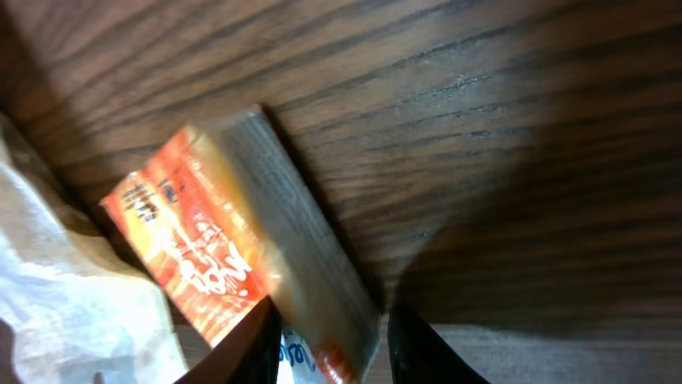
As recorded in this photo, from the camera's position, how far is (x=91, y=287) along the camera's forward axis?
0.461 ft

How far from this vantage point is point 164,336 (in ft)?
0.42

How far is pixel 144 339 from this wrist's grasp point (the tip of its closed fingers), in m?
0.09

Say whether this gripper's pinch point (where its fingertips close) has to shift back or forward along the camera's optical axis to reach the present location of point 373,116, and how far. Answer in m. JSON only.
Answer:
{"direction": "back", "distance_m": 0.017}

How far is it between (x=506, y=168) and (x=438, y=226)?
0.02 metres

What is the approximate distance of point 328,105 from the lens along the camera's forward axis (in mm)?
81

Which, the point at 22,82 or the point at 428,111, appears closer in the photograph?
the point at 428,111

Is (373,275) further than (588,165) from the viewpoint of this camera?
Yes

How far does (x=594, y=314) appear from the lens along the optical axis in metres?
0.07

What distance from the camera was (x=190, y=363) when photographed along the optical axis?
0.539ft

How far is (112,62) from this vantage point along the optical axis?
0.11 m

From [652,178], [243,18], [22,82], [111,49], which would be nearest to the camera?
[652,178]

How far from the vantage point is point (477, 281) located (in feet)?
0.27

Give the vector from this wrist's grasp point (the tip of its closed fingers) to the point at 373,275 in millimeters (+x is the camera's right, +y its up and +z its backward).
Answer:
(10, 11, -1)

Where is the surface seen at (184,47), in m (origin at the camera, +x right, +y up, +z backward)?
(-0.041, 0.039, -0.093)

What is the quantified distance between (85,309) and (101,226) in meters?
0.04

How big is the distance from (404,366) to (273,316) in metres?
0.03

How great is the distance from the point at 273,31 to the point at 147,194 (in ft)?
0.17

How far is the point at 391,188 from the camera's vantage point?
83 mm

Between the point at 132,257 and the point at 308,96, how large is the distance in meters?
0.12

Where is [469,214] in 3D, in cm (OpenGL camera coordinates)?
(2.9, -0.5, -7.7)

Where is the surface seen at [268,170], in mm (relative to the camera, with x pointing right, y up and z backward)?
(-17, 5, -82)

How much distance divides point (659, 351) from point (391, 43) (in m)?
0.08

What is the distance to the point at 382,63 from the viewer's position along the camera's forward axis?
2.86 inches

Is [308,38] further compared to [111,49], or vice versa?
[111,49]

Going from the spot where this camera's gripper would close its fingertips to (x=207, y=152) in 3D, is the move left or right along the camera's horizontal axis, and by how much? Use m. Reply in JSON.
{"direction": "left", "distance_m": 0.028}

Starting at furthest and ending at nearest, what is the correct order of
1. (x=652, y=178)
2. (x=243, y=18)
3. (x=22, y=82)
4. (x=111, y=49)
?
(x=22, y=82) → (x=111, y=49) → (x=243, y=18) → (x=652, y=178)
